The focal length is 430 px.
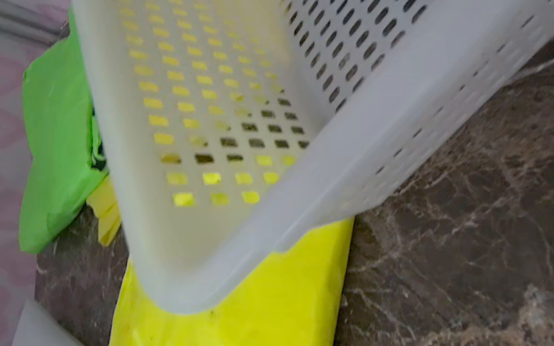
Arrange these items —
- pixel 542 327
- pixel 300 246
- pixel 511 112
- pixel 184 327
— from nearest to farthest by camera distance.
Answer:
pixel 542 327 → pixel 511 112 → pixel 300 246 → pixel 184 327

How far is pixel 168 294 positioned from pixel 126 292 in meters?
0.23

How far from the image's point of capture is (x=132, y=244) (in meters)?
0.17

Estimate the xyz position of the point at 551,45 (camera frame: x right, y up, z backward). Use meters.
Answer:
(0.118, 0.053, -0.164)

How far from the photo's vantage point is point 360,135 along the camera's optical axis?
107mm

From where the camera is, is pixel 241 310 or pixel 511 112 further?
pixel 241 310

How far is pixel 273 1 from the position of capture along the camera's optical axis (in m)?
0.32

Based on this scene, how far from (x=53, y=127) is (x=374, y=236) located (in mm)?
418

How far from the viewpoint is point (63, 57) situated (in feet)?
1.87

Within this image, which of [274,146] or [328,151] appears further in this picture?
[274,146]

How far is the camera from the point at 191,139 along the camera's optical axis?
0.20 m

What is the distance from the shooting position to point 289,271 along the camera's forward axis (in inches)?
9.15

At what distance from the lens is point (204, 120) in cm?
21.6

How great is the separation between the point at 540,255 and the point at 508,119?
5.9cm

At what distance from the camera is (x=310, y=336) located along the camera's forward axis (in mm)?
222

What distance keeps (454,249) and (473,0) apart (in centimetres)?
13.0

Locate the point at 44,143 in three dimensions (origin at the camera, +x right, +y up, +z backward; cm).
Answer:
(-24.1, 2.8, -55.8)

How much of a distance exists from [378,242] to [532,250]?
8.5 cm

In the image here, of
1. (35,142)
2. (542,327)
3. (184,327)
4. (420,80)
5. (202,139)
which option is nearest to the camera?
(420,80)

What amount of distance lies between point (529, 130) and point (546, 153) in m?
0.01

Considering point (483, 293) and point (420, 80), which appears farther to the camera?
point (483, 293)

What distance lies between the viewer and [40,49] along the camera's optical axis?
2.517 feet

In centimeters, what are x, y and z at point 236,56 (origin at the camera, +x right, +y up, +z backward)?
(-1.9, 6.2, -26.3)
